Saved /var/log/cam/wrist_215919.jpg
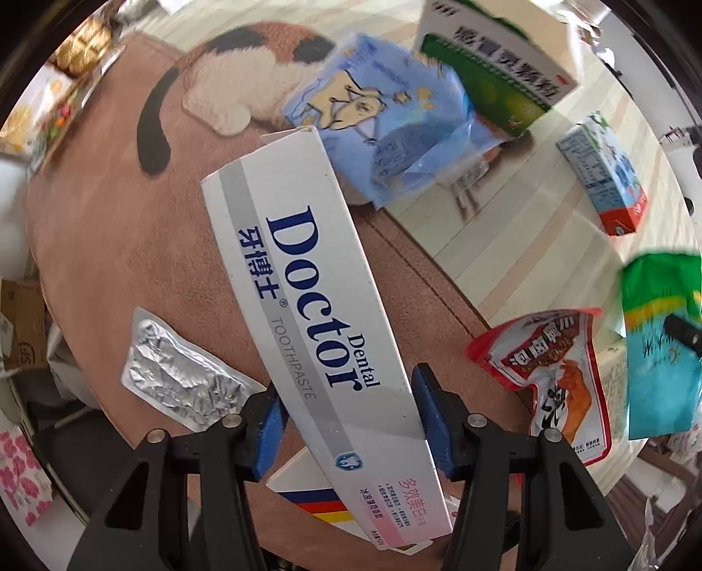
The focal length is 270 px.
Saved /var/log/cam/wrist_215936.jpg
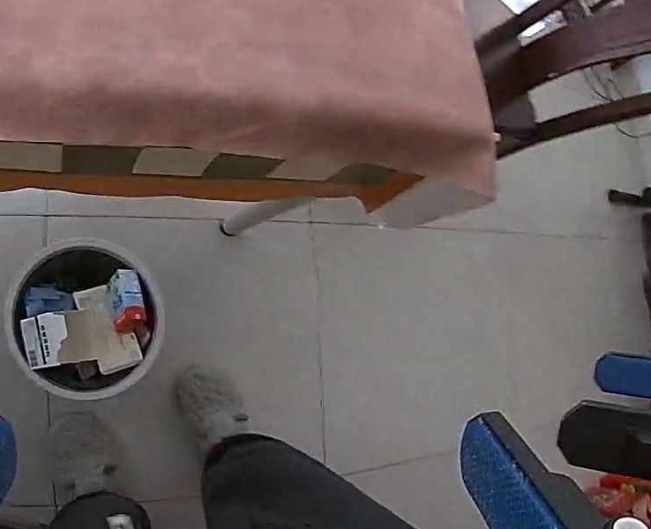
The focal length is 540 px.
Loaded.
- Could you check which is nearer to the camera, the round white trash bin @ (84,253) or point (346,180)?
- Point (346,180)
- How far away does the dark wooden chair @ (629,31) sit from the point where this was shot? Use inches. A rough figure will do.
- 34 inches
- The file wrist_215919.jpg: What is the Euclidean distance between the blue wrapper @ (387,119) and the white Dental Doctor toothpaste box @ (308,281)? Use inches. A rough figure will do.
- 4 inches
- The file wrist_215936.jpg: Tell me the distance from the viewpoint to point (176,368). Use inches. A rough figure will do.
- 40 inches
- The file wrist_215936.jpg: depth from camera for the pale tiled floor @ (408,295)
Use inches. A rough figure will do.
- 51 inches
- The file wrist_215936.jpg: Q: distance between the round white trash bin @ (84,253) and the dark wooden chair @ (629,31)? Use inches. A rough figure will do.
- 42 inches
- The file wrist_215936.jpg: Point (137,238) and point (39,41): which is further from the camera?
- Point (137,238)
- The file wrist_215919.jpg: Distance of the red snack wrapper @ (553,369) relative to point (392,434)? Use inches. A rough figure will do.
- 5 inches
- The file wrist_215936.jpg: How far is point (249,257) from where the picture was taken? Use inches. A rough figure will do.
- 44 inches
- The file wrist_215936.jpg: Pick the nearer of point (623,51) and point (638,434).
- Point (638,434)
